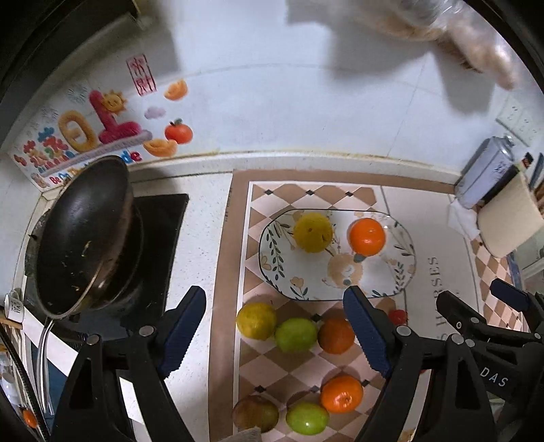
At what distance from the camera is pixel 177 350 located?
7.2 centimetres

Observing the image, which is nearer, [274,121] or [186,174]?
[274,121]

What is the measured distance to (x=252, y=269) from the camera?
0.349m

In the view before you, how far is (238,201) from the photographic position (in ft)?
1.359

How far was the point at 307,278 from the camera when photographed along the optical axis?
0.331 m

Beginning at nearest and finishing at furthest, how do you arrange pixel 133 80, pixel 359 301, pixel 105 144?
1. pixel 359 301
2. pixel 133 80
3. pixel 105 144

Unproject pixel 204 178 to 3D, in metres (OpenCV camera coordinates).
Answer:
(-0.159, -0.120, 0.450)

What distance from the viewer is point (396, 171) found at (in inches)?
16.72

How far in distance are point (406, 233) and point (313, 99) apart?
295 millimetres

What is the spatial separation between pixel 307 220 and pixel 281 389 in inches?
10.68

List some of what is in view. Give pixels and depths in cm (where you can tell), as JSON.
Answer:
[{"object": "orange", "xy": [367, 236], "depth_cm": 31.0}, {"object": "yellow citrus", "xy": [313, 232], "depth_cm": 30.6}, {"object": "dark wok", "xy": [83, 238]}, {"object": "floral oval plate", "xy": [403, 269], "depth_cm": 31.9}]

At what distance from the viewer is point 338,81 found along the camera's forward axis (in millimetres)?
264

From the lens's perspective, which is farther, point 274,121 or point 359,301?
point 274,121

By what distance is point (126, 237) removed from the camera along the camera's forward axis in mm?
259

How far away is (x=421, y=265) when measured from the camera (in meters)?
0.336

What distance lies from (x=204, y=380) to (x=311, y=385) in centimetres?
17.1

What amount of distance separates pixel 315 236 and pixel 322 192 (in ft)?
0.483

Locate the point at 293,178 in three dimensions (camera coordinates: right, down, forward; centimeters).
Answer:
(4.4, -11.2, 43.7)
